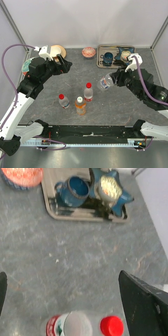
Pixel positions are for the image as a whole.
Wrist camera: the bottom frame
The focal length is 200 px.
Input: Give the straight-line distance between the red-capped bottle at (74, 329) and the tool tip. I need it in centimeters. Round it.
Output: I'd put it at 22cm.
